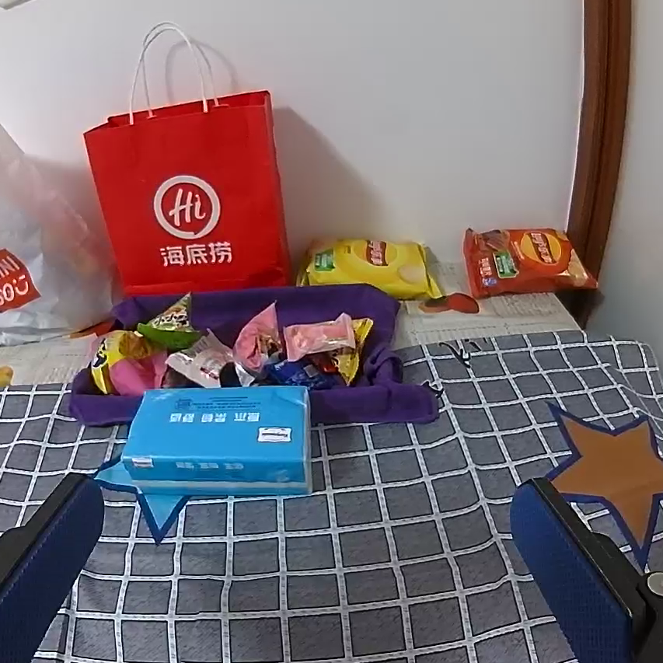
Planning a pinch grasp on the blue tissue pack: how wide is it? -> 9.3cm.
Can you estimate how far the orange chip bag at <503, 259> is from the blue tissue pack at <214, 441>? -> 47.9cm.
